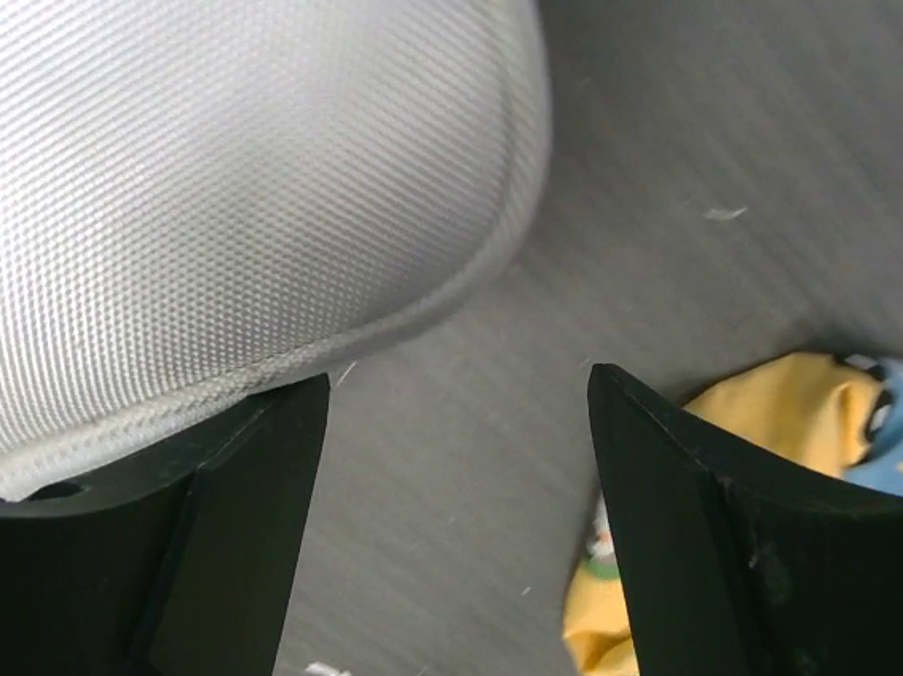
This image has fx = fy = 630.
(1) Find the left/right offset of the cloth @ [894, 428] relative to the tips of the gripper. Answer in a sentence.
Solution: Measured left/right from the fingertips, the cloth sits 14.5cm right.
(2) How far must I push the gripper forward so the fingertips line up with the cloth? Answer in a sentence.
Solution: Along the gripper's pointing direction, the cloth lies ahead of the fingertips by 1.8cm.
